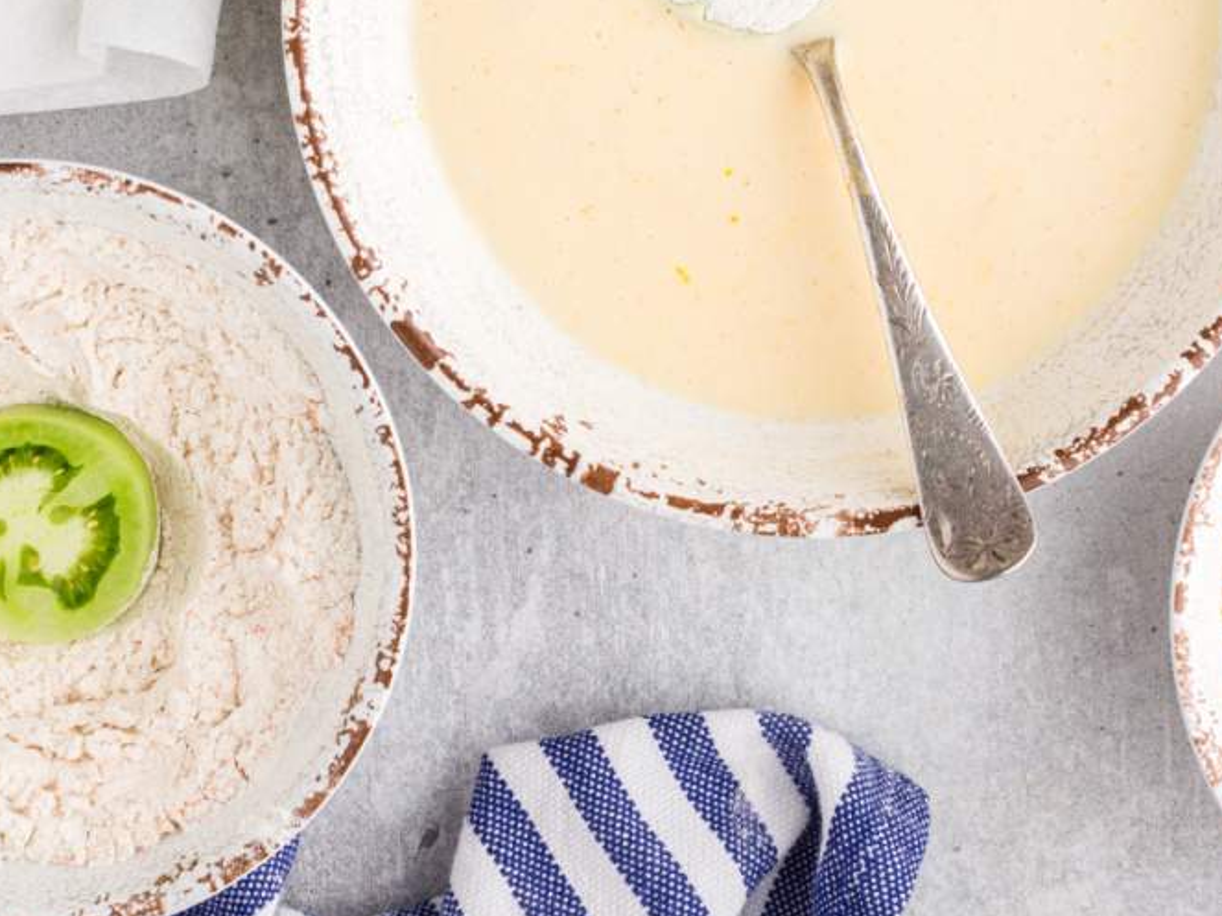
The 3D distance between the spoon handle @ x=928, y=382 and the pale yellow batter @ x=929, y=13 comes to ten centimetres.
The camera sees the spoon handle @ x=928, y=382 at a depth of seventy-five centimetres.
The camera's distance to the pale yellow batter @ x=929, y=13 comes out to seventy-eight centimetres.
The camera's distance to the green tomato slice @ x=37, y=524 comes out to seventy-eight centimetres.
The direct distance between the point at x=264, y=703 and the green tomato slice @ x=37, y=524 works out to eight centimetres.
